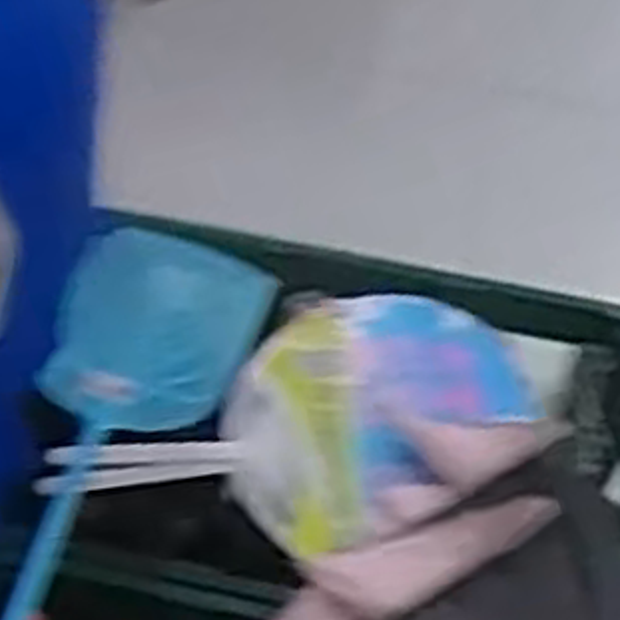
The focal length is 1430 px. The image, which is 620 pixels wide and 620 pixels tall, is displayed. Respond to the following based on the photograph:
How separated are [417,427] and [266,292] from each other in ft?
0.49

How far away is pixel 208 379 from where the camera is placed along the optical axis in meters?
0.94

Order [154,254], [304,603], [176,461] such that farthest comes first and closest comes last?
[154,254] > [176,461] > [304,603]

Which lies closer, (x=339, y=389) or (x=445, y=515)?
(x=445, y=515)

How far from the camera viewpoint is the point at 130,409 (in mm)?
918

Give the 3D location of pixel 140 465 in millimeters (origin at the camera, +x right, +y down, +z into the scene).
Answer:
(-106, 98, 894)

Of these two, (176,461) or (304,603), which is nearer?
(304,603)

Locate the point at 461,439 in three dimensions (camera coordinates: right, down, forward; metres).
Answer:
(0.097, 0.084, 0.928)

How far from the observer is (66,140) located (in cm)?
94.1

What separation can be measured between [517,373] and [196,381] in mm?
233

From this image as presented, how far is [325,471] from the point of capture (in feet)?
2.96

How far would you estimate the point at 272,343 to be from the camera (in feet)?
3.12

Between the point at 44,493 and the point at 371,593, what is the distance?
0.739 ft

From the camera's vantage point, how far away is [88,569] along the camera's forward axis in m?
0.85

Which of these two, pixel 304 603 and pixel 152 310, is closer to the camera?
pixel 304 603

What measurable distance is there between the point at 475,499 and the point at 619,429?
0.20 meters

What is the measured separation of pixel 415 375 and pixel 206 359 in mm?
140

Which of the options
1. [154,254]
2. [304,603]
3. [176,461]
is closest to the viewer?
[304,603]

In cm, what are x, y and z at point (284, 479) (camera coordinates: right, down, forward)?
(-1.6, 10.7, 89.9)

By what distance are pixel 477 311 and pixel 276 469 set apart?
0.21 metres

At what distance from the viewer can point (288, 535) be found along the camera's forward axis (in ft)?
2.91

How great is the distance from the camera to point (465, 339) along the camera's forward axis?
3.239 feet

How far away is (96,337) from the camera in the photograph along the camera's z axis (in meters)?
0.94
